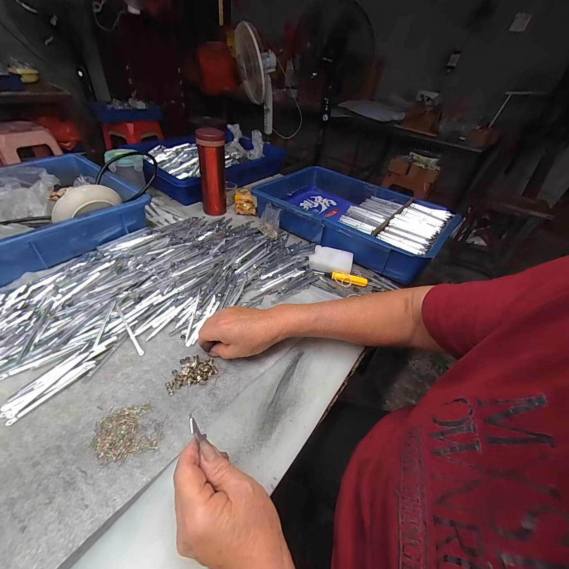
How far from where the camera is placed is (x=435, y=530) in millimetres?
195

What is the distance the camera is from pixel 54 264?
1.502 ft

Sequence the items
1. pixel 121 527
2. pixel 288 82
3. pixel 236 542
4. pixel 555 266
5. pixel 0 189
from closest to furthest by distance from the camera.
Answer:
pixel 236 542 < pixel 555 266 < pixel 121 527 < pixel 0 189 < pixel 288 82

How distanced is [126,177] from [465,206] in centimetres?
191.0

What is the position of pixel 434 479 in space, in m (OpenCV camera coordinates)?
(0.121, 0.157, 0.214)

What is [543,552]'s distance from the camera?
0.476 feet

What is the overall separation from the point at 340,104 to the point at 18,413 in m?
1.87

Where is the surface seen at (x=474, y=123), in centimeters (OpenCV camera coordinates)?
(108.6, -91.8, 151.9)

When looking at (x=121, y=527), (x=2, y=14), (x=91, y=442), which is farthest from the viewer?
(x=2, y=14)

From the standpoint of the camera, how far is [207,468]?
0.734 feet

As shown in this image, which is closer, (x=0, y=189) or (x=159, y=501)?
(x=159, y=501)

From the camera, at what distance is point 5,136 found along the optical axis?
127.4cm

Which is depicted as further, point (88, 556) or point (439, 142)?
point (439, 142)

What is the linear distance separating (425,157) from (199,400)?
162.9cm

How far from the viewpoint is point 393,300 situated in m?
0.34

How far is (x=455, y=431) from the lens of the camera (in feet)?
0.70

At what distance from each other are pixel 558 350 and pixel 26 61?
236.3 cm

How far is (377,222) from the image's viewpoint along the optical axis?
58.9 centimetres

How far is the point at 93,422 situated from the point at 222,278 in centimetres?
25.7

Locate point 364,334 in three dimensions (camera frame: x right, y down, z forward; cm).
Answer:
(10.3, 6.4, 34.3)

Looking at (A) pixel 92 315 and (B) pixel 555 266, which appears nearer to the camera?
(B) pixel 555 266

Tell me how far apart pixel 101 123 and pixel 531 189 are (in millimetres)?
2485

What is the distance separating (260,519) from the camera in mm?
199
